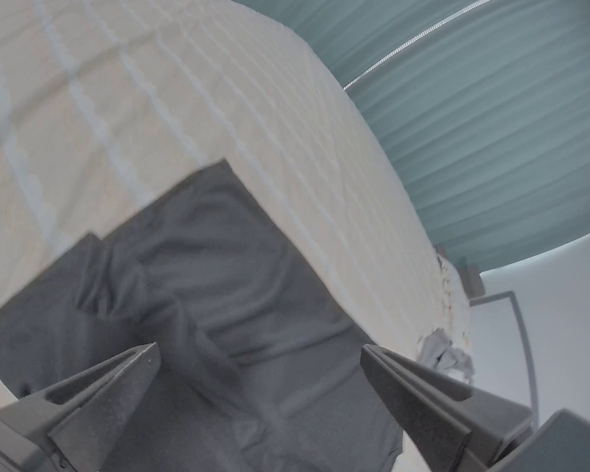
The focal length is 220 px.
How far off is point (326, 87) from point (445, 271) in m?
1.21

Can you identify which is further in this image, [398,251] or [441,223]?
[441,223]

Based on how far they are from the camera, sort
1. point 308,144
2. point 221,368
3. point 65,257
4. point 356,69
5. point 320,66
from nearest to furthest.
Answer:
point 65,257 < point 221,368 < point 308,144 < point 320,66 < point 356,69

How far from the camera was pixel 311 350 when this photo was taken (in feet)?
0.77

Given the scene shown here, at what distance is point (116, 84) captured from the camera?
15.6cm

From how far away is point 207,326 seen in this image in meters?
0.16

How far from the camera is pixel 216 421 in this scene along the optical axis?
13.1cm

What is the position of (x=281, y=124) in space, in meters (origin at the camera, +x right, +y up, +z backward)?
(-0.020, 0.201, -0.371)

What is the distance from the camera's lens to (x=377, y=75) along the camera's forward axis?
1.19 m

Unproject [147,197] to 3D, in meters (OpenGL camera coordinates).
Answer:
(-0.124, 0.034, -0.157)

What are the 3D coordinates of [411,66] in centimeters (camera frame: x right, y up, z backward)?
(74.4, 101.8, -107.8)

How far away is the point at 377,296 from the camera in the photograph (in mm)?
424

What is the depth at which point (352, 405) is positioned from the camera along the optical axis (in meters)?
0.26

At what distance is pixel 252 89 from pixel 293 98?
0.498 ft

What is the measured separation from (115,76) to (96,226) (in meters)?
0.18

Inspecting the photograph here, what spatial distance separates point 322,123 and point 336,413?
1.954 feet

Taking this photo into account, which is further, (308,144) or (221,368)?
(308,144)

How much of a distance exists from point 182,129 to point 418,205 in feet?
5.57

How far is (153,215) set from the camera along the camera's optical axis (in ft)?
0.50

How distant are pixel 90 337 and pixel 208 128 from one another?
0.25 meters

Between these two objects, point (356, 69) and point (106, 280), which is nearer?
point (106, 280)

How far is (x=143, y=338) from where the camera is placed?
0.381 feet

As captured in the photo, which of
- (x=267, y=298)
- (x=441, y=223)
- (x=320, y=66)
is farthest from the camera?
(x=441, y=223)
